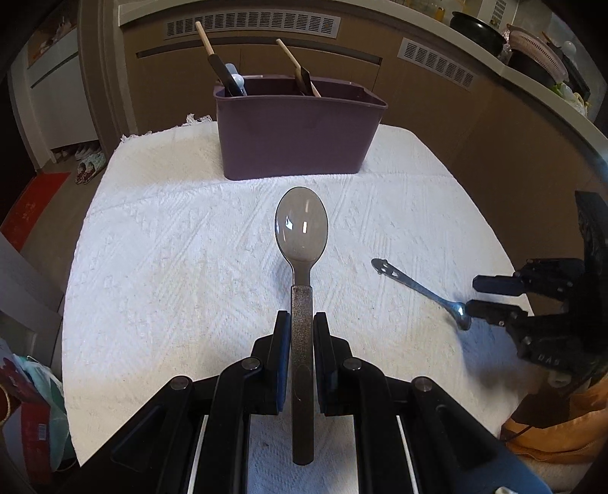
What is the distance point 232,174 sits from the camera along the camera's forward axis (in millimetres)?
252

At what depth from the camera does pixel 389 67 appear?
1.697 feet

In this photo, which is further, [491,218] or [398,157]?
[491,218]

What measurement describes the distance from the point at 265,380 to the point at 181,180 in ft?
0.854

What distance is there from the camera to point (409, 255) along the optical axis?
0.239 metres

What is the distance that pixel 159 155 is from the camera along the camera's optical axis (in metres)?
0.269

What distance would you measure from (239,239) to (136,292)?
112mm

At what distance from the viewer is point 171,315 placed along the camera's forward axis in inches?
6.58

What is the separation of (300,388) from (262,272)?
0.120 metres

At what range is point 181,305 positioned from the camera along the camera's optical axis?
17.3 cm

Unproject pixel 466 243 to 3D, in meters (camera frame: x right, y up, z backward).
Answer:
(0.229, 0.021, -0.270)

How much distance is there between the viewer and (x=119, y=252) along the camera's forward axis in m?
0.186

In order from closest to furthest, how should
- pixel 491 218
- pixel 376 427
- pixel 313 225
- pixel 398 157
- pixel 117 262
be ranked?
1. pixel 376 427
2. pixel 313 225
3. pixel 117 262
4. pixel 398 157
5. pixel 491 218

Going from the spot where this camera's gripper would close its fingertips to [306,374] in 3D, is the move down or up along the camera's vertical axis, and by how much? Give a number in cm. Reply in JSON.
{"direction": "down", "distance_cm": 1.9}

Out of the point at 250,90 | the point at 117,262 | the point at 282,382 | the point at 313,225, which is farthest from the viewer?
the point at 250,90

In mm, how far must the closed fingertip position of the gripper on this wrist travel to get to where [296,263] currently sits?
33

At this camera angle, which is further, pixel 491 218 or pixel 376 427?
pixel 491 218

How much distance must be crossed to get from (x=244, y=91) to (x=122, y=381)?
0.313 metres

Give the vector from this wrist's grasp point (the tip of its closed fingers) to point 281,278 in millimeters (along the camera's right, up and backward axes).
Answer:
(-19, 18, -71)

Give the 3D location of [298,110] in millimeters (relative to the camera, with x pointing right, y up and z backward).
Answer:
(-5, 147, -199)

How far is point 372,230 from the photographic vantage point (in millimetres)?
249

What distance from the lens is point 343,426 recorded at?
0.465 ft

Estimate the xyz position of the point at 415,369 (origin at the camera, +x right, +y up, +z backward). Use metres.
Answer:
(0.099, -0.098, -0.172)

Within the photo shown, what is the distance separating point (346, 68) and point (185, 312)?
78.3cm

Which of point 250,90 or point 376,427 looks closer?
point 376,427

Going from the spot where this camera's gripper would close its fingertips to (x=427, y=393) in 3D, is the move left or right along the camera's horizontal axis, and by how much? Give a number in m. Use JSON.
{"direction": "right", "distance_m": 0.040}

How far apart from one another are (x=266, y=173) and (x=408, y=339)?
234 mm
